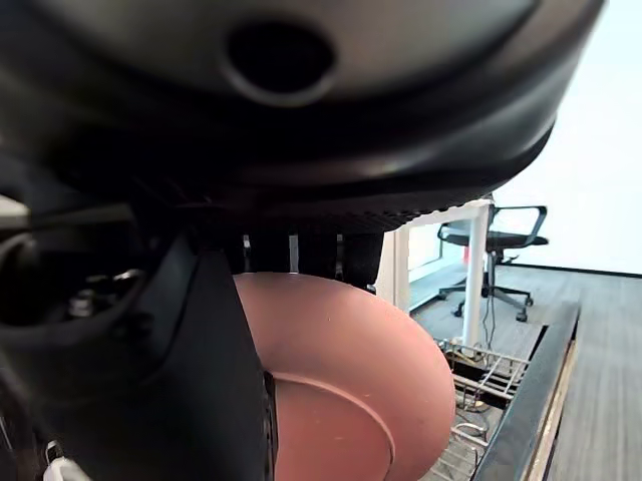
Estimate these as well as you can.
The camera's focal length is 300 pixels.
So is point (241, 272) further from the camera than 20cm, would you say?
no
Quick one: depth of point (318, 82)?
The camera is 4.6cm from point (318, 82).
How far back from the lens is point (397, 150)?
Looks like 5.5cm.
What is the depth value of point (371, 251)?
Roughly 12.1cm from the viewpoint.
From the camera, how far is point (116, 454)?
Roughly 5.6cm.
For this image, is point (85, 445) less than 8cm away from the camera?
yes
